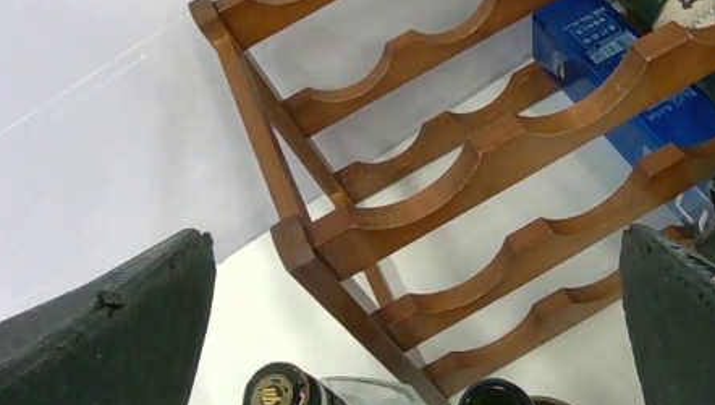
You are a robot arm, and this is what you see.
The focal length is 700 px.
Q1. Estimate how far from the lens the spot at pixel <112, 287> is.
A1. Estimated at 11.2 cm.

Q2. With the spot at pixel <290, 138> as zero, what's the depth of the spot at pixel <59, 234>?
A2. 8.4 cm farther.

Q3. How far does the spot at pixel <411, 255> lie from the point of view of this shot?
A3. Maybe 62.2 cm.

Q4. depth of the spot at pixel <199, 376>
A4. The spot at pixel <199, 376> sits about 63.3 cm away.

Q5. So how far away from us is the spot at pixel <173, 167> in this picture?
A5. Approximately 61.4 cm.

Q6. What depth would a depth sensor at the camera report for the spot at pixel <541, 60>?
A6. About 62.7 cm from the camera.

